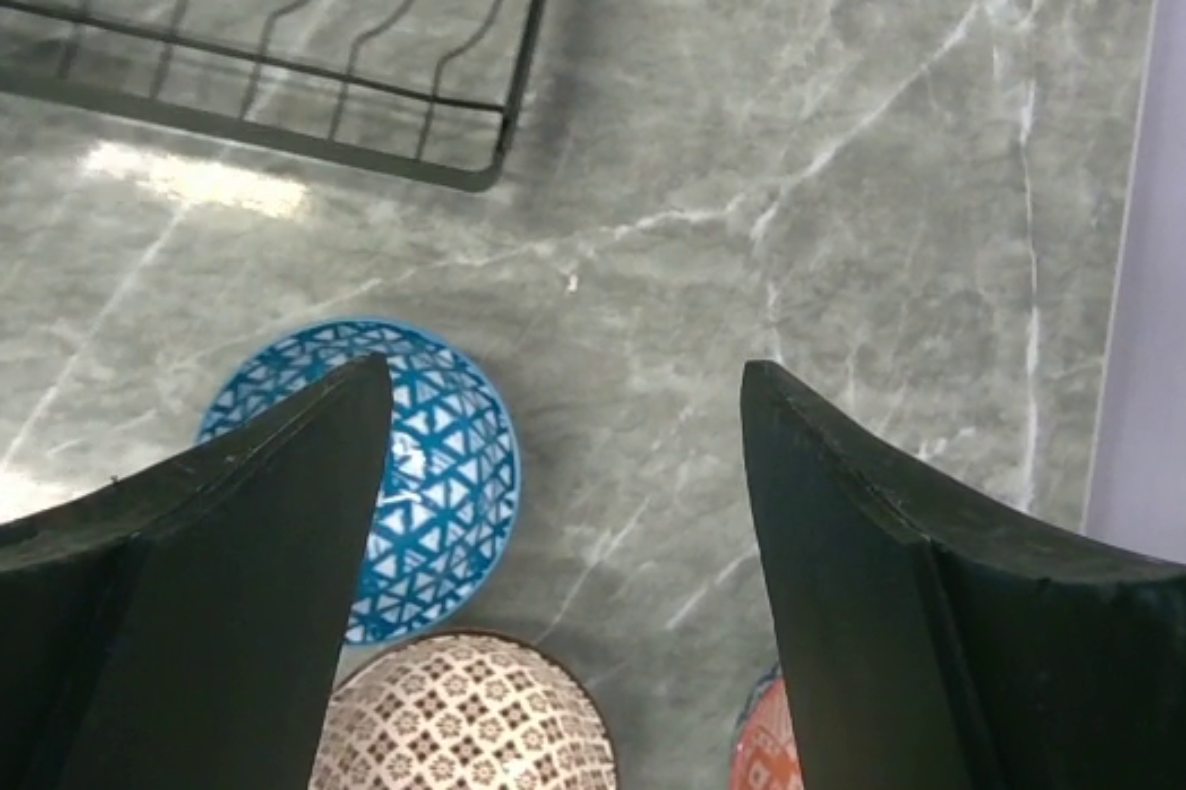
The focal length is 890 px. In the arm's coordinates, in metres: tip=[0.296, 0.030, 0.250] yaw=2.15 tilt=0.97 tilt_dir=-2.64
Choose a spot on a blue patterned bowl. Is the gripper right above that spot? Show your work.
Blue patterned bowl: at (442, 533)
Spot straight below the gripper: (521, 361)
Gap right in the image ≈ -0.031 m
Gap up in the image ≈ -0.069 m
Image right, in the arm's axes = (cos(yaw), sin(yaw)) = (cos(2.15), sin(2.15)) = (-0.547, 0.837)
Image up, in the arm's axes = (-sin(yaw), cos(yaw)) = (-0.837, -0.547)
Move = gap right × image right + gap up × image up = -0.031 × (-0.547, 0.837) + (-0.069) × (-0.837, -0.547) = (0.075, 0.012) m
New position = tip + move = (0.296, 0.030) + (0.075, 0.012) = (0.371, 0.042) m
Length of the move = √(0.075² + 0.012²) = 0.076 m
Lined up (within 0.02 m)? 0.076 ≥ 0.02, so no
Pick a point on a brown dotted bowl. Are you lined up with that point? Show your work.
Brown dotted bowl: at (462, 725)
Spot straight below the gripper: (521, 361)
Gap right in the image ≈ -0.022 m
Gap up in the image ≈ -0.138 m
Image right, in the arm's axes = (cos(yaw), sin(yaw)) = (cos(2.15), sin(2.15)) = (-0.547, 0.837)
Image up, in the arm's axes = (-sin(yaw), cos(yaw)) = (-0.837, -0.547)
Move = gap right × image right + gap up × image up = -0.022 × (-0.547, 0.837) + (-0.138) × (-0.837, -0.547) = (0.128, 0.057) m
New position = tip + move = (0.296, 0.030) + (0.128, 0.057) = (0.424, 0.087) m
Length of the move = √(0.128² + 0.057²) = 0.140 m
Lined up (within 0.02 m)? 0.140 ≥ 0.02, so no
